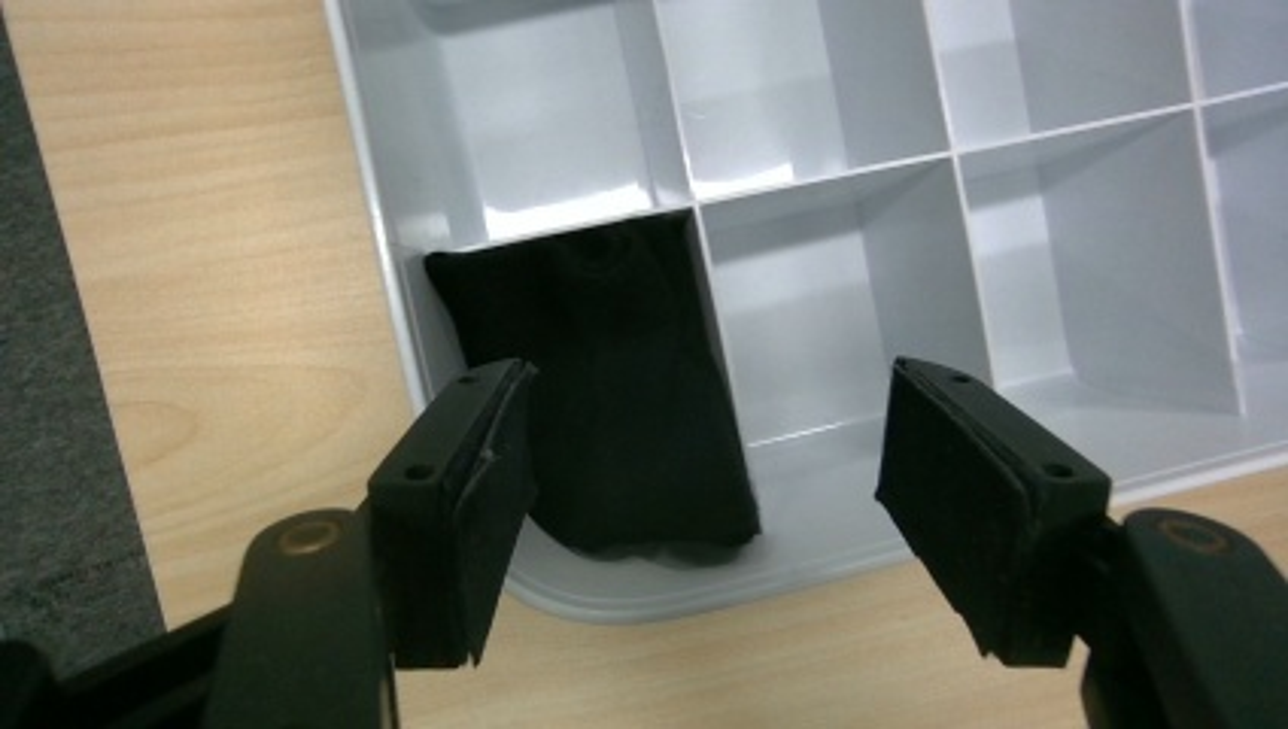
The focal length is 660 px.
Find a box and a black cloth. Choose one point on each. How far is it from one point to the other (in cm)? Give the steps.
Box: pixel (879, 174), depth ≈ 15.5 cm
Black cloth: pixel (575, 302), depth ≈ 13.7 cm
Gap across the image ≈ 7.6 cm
Depth gap = 15.5 − 13.7 = 1.8 cm
Straight-line distance = √(gap across the image² + depth gap²) = √(7.6² + 1.8²) = 7.8 cm
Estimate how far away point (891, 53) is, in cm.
16.5
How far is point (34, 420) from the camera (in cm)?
73.2
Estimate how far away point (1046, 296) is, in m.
0.210
